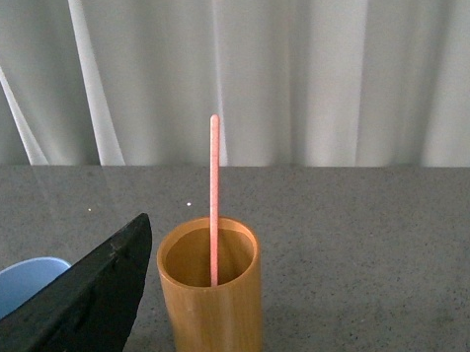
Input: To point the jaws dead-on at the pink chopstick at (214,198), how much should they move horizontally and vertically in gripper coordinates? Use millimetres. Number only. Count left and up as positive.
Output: [+58, -142]
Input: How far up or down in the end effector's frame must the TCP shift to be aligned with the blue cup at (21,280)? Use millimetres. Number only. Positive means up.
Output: -201
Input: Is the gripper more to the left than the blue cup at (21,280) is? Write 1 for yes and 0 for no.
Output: 0
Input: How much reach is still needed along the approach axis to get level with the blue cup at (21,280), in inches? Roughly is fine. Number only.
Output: 6
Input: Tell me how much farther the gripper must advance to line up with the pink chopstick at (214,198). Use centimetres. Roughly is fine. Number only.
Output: 19
